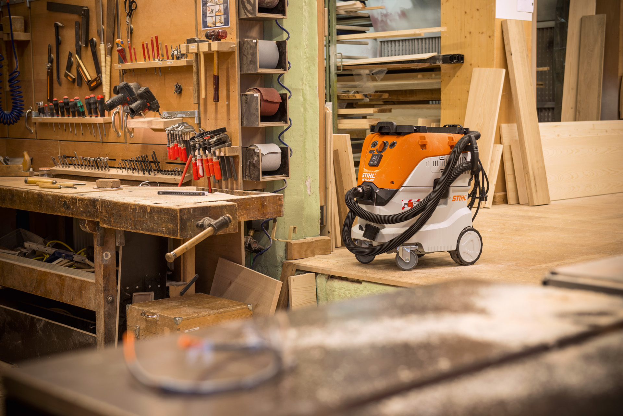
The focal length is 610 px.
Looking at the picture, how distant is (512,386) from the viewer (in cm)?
82

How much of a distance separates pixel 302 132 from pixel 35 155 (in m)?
2.80

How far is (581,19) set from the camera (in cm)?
838

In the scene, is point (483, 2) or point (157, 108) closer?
point (157, 108)

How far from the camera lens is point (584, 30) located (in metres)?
8.36

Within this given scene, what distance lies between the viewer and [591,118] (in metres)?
8.23

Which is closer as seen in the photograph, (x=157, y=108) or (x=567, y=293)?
(x=567, y=293)

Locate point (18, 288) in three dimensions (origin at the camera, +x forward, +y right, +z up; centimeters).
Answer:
(388, -188, -52)

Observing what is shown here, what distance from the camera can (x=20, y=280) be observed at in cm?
387

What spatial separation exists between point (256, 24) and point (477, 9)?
3637 millimetres

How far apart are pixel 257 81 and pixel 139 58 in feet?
3.57

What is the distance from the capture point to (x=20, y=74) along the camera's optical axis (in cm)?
559

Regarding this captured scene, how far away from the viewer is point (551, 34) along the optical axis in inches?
388

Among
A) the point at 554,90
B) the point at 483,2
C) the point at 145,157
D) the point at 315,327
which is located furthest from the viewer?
the point at 554,90

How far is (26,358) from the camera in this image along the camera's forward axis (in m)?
3.91

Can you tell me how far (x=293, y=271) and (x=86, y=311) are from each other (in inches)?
60.2

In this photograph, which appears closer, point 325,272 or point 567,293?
point 567,293

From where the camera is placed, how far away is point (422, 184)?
357cm

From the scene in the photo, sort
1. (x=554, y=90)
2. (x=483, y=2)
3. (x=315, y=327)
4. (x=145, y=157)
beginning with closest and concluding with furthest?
(x=315, y=327) → (x=145, y=157) → (x=483, y=2) → (x=554, y=90)

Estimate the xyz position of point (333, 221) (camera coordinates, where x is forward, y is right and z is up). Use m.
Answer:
(4.50, 0.16, -0.10)

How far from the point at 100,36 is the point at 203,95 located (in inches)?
57.2

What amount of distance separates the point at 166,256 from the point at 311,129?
1.81m

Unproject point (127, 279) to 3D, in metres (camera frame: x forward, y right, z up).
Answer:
(3.53, -1.07, -0.41)
